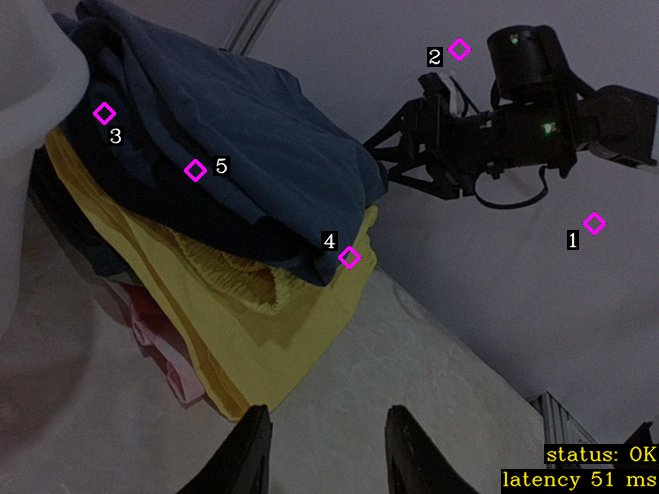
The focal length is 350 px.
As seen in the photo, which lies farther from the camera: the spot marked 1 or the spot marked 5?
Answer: spot marked 1
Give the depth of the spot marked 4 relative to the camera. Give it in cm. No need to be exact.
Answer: 28
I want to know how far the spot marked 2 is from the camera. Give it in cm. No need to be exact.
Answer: 37
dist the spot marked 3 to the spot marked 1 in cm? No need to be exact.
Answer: 51
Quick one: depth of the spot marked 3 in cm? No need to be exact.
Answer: 14
